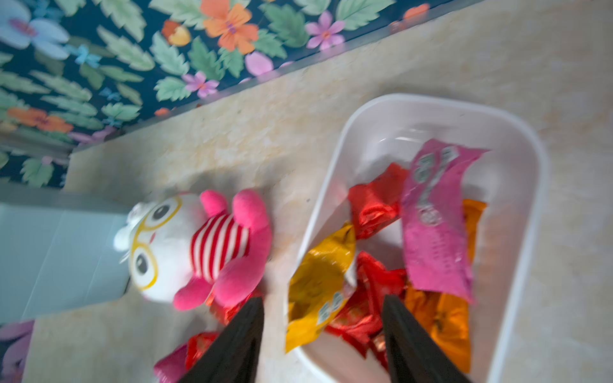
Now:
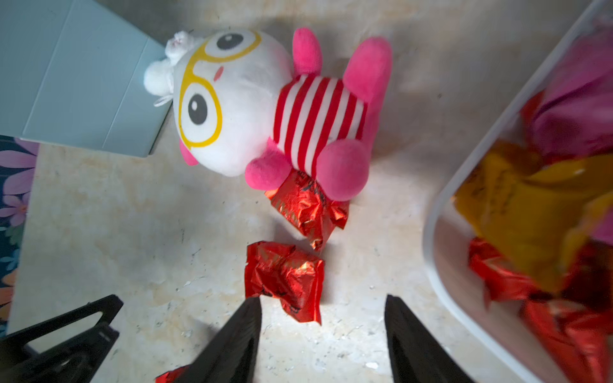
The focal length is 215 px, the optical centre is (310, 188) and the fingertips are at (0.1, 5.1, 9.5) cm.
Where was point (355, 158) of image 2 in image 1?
[236, 272]
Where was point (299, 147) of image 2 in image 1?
[208, 271]
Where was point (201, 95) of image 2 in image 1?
[143, 254]
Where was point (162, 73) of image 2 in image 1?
[125, 236]
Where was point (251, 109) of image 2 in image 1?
[174, 256]
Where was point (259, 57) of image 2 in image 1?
[179, 217]
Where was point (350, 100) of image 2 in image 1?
[238, 229]
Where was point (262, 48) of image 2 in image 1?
[181, 210]
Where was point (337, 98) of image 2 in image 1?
[229, 231]
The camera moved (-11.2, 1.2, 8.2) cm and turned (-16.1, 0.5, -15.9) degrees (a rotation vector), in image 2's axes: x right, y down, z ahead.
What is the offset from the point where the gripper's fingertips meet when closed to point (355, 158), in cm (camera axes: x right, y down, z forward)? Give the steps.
Match in image 1: (236, 272)
Lens distortion: small
Without the rotation = (236, 272) rotated by (16.1, -0.5, 15.9) degrees = (227, 187)
Shift in x = 227 - 355 = -128 px
Pixels from centre = 227 - 310 = -83 px
Depth = (focal length · move right - pixels from centre · move ahead) / shift = (215 · (-11.2) - (-83) · 8.2) / (-128) = (-2408 - (-680.6)) / (-128) = -1727.4 / (-128) = 13.5 cm
Right of the camera = (x - centre x) · depth / focal length = (355 - 310) · 13.5 / 215 = 2.8 cm
Down from the camera = (y - centre y) · depth / focal length = (158 - 188) · 13.5 / 215 = -1.9 cm
Offset = (right, down, depth) - fingertips = (2.8, -1.9, 13.5) - (0.1, 5.1, 9.5) = (2.7, -7.0, 4.0) cm
Between the fingers? no
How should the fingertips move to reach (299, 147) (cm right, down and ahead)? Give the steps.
Match in image 1: (208, 271)
Lens distortion: small
Without the rotation = (208, 271) rotated by (16.1, -0.5, 15.9) degrees = (201, 178)
Shift in x = 201 - 299 = -98 px
Pixels from centre = 201 - 310 = -109 px
Depth = (focal length · move right - pixels from centre · move ahead) / shift = (215 · (-11.2) - (-109) · 8.2) / (-98) = (-2408 - (-893.8)) / (-98) = -1514.2 / (-98) = 15.5 cm
Right of the camera ≈ -0.8 cm
Down from the camera ≈ -2.8 cm
Offset = (right, down, depth) - fingertips = (-0.8, -2.8, 15.5) - (0.1, 5.1, 9.5) = (-0.9, -7.9, 6.0) cm
Between the fingers? no
